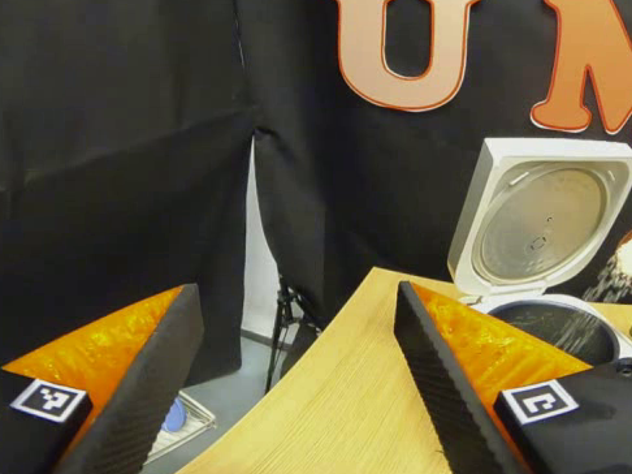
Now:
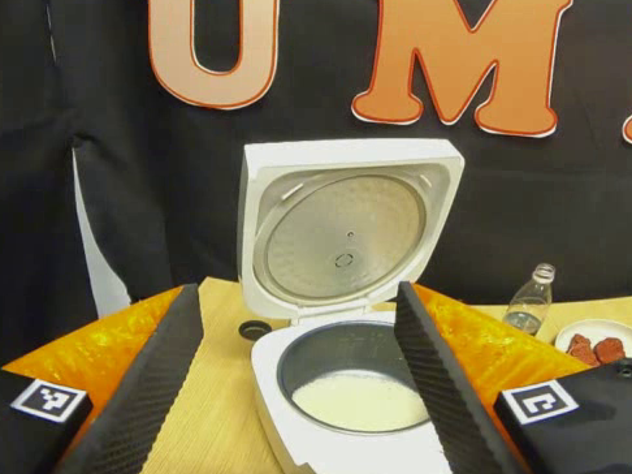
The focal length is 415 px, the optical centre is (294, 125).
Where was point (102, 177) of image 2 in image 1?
[275, 169]
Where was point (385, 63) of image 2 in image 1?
[562, 76]
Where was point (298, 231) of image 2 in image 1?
[510, 214]
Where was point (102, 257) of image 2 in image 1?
[265, 244]
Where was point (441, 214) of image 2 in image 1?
[615, 210]
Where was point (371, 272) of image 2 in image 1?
[549, 259]
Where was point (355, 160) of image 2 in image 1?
[568, 154]
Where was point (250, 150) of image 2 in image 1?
[490, 142]
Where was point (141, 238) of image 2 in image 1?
[303, 228]
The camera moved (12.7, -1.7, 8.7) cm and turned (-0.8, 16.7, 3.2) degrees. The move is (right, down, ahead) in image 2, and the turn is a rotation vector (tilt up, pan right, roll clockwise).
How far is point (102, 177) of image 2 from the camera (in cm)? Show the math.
Same point in image 1: (275, 169)
Lens distortion: too large to triangulate
Estimated depth ≈ 92.7 cm
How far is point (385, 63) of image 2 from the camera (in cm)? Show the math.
Same point in image 1: (562, 76)
Lens distortion: too large to triangulate
Estimated depth ≈ 66.5 cm
